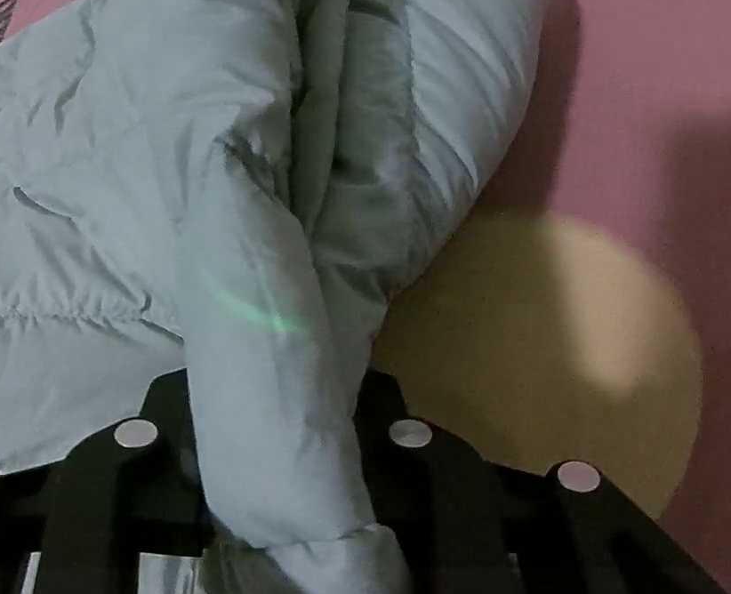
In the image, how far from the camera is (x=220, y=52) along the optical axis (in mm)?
93

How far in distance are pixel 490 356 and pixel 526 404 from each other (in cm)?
1.6

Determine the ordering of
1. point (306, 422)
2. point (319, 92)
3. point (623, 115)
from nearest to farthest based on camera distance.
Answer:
point (306, 422) < point (319, 92) < point (623, 115)

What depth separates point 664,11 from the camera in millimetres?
148

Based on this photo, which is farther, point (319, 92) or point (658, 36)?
point (658, 36)

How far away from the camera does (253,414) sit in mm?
71

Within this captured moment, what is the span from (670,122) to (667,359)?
69 mm

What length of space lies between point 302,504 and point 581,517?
3.8 cm

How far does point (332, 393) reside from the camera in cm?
7.4

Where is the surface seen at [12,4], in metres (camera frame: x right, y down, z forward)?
(-0.287, -0.234, 0.331)

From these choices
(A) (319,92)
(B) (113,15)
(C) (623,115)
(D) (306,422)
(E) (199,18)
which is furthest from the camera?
(B) (113,15)

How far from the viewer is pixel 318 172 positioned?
0.11m

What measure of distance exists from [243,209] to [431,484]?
0.05m

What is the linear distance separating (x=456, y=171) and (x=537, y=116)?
0.05 metres

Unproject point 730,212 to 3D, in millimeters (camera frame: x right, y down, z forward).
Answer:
(103, -18, 126)

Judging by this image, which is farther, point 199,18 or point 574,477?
point 199,18

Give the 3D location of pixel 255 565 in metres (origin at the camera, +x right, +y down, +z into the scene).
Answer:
(-0.013, 0.037, 0.067)

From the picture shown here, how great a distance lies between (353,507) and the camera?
0.07m

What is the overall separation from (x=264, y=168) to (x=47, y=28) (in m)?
0.21

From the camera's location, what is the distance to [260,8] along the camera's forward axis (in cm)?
9.7

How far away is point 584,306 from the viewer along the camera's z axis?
0.13 m

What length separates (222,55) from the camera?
0.304ft
